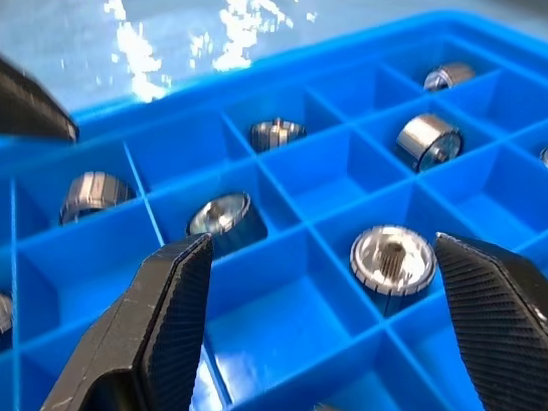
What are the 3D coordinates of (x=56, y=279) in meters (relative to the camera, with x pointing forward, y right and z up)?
(0.172, -0.095, -0.033)

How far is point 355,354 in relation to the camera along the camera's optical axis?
128 mm

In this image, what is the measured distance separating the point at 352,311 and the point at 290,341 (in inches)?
1.11

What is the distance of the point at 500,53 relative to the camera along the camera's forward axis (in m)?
0.236

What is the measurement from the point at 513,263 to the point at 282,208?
4.35 inches

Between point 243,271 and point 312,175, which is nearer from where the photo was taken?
point 243,271

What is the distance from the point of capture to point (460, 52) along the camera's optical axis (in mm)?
251

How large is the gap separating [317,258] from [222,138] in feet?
0.327

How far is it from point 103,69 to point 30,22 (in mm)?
200

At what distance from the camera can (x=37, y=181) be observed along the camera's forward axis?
192mm

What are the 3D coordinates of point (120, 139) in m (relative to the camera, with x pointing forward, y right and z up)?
(0.199, -0.078, 0.033)

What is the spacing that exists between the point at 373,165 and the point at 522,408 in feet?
0.476

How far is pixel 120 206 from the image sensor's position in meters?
0.172

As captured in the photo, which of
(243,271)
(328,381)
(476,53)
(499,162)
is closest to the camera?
(328,381)

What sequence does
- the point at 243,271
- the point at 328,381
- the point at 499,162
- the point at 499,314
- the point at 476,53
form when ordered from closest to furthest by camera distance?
the point at 499,314 < the point at 328,381 < the point at 243,271 < the point at 499,162 < the point at 476,53

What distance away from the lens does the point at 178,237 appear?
7.40 inches

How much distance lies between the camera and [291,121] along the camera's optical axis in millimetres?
236

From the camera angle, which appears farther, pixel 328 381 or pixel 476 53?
pixel 476 53

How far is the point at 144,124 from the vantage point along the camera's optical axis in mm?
201

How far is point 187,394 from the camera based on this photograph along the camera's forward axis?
76 mm

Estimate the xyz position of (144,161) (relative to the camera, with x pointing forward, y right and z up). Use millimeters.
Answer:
(210, -69, 23)

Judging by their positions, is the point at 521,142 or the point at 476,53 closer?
the point at 521,142

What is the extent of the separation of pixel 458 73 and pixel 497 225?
0.105m
